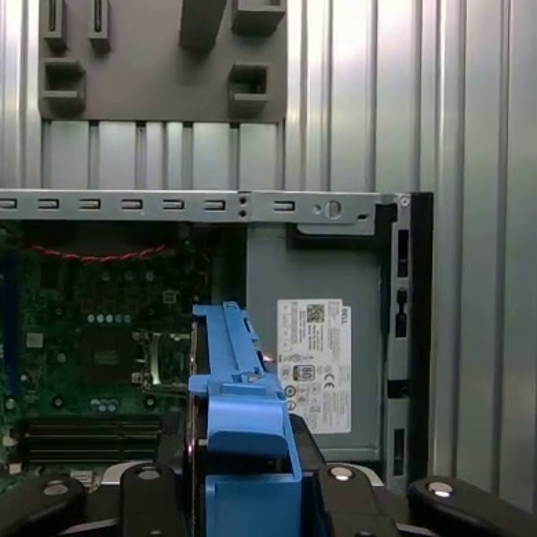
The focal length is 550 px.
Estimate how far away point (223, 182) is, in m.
0.465
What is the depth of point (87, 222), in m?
0.300
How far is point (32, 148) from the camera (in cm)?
45.8
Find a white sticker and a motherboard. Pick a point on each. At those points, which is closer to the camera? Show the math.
White sticker: at (314, 357), depth ≈ 31.0 cm
Motherboard: at (51, 342), depth ≈ 44.2 cm
Comparison: 31.0 < 44.2
Closer: white sticker
